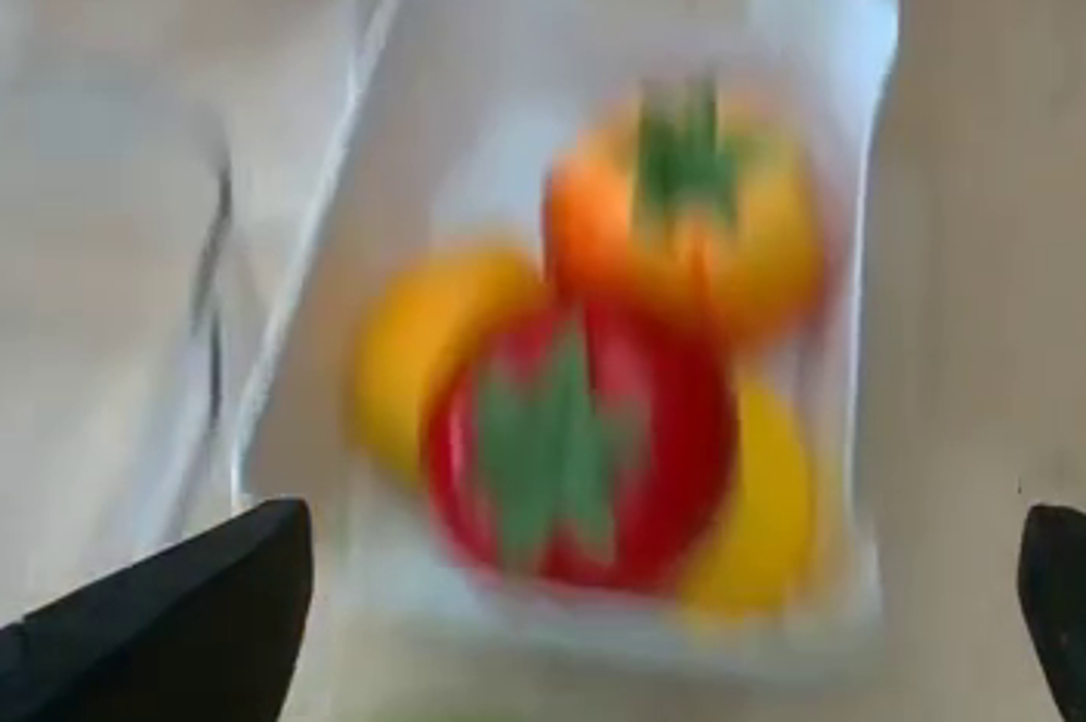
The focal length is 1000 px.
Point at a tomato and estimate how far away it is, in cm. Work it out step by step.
Position in the image: (581, 436)
Edges: (436, 411), (728, 476)
Span in the image = √((728 - 436)² + (476 - 411)²) = 299 px
True span ≈ 6.0 cm
Depth = focal length · true span / span in the image = 1000 · 6.0 / 299 = 20.1 cm
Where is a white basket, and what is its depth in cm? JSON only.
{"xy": [566, 1], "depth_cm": 30.8}
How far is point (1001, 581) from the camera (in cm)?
28.5
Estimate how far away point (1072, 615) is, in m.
0.097
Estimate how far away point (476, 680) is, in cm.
27.0
